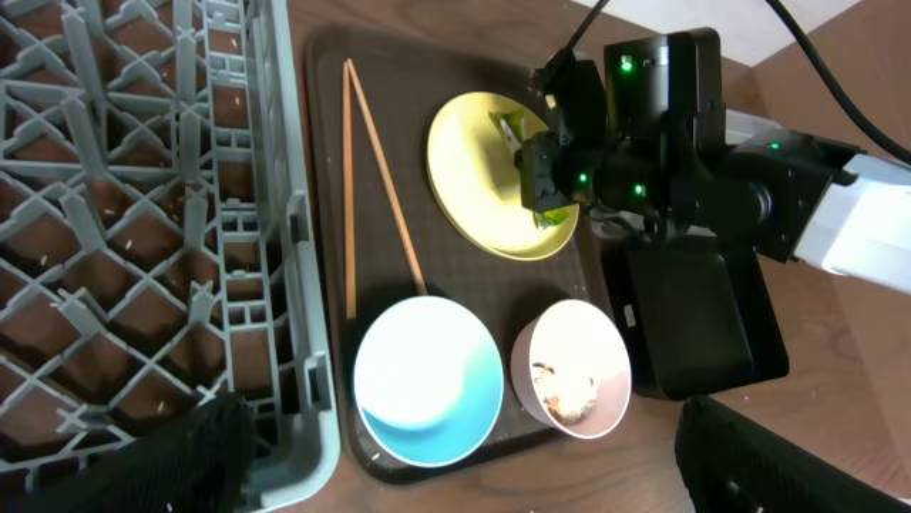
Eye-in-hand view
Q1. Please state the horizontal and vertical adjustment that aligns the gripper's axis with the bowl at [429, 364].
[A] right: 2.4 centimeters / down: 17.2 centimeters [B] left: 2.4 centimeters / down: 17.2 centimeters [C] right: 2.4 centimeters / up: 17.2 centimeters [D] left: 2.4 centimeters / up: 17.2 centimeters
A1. B

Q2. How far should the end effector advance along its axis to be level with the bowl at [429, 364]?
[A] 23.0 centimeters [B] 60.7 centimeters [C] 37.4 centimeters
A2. A

